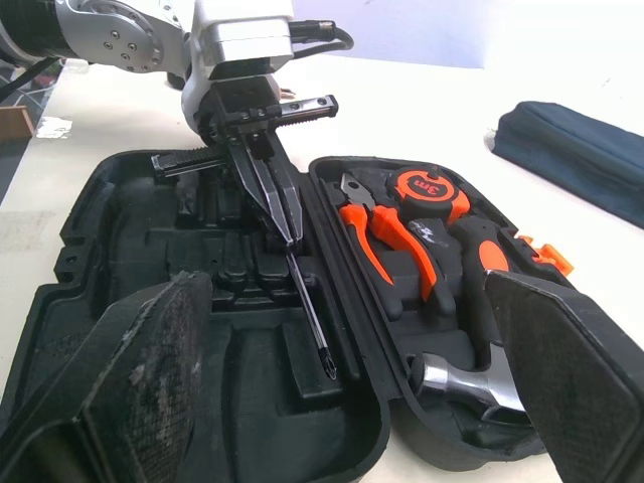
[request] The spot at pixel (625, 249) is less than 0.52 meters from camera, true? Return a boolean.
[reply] true
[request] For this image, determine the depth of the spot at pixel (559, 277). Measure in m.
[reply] ~0.251 meters
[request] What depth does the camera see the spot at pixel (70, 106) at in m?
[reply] ~0.396 meters
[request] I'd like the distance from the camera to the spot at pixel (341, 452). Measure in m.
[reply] ~0.166 meters
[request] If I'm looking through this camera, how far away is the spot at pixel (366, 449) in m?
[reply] ~0.156 meters
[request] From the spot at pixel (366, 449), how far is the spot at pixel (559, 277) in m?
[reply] ~0.175 meters
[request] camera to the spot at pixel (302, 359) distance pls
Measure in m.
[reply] ~0.192 meters
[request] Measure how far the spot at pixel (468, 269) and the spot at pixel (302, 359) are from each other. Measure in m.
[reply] ~0.124 meters
